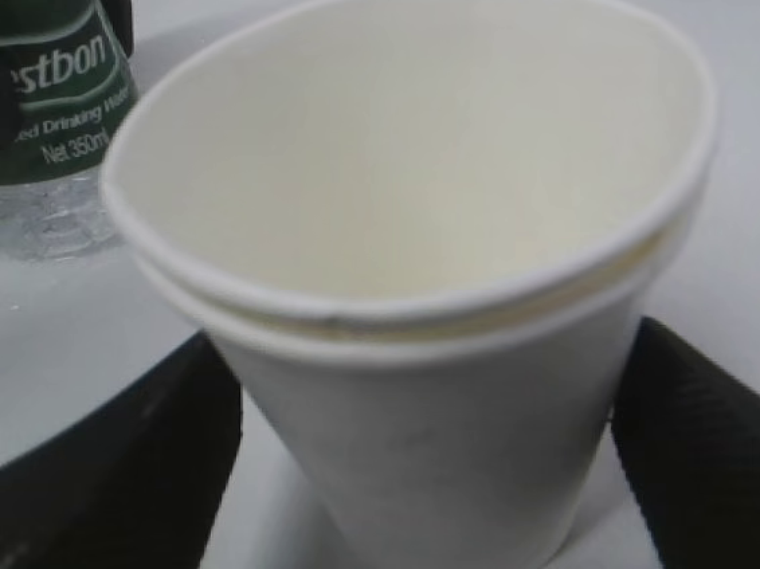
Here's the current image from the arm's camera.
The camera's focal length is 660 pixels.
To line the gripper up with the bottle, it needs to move 0.095 metres to the left.
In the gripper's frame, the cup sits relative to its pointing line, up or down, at 0.025 metres up.
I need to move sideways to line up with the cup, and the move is 0.002 metres to the left.
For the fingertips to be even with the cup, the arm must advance 0.019 metres.
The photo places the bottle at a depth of 0.177 metres.
